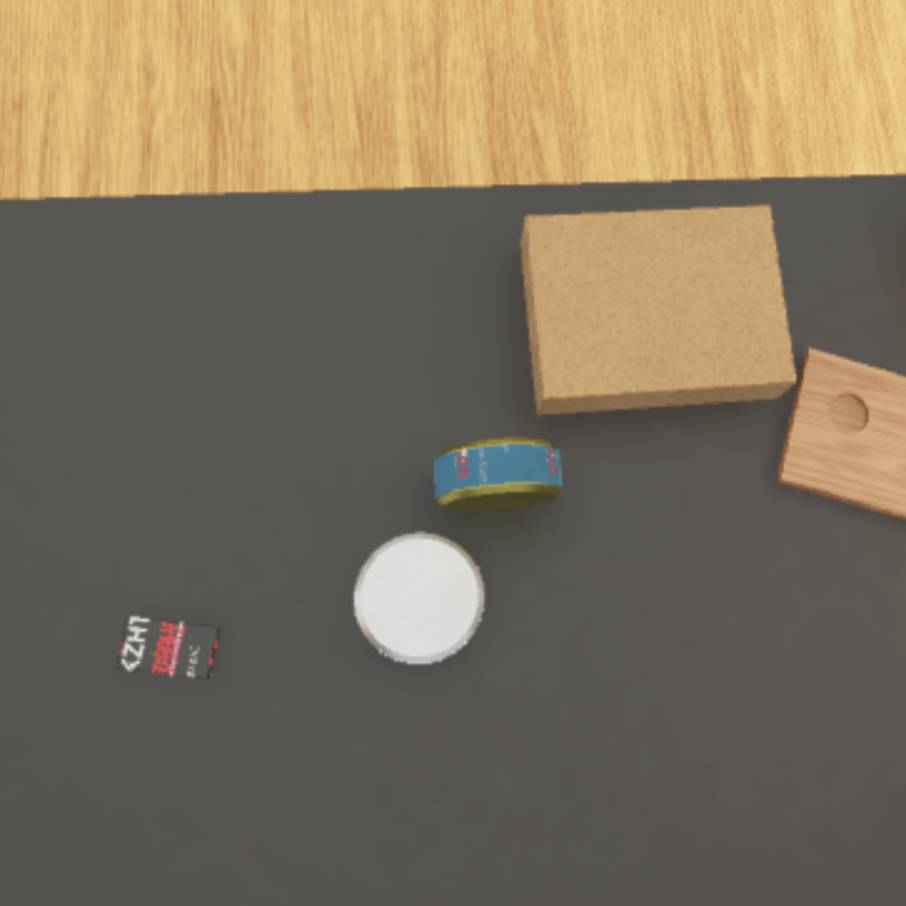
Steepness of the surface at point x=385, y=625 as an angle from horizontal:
1 degree
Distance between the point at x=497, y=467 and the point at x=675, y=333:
168 millimetres
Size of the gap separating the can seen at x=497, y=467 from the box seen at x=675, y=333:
33 millimetres
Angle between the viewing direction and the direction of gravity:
12 degrees
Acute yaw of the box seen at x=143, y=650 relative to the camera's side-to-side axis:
8 degrees
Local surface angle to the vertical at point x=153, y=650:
90 degrees
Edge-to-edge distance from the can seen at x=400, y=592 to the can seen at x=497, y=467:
19 millimetres
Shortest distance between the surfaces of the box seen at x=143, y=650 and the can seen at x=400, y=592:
91 millimetres
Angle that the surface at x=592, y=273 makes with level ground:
0 degrees
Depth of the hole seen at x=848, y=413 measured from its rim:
8 millimetres
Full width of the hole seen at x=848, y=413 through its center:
31 millimetres
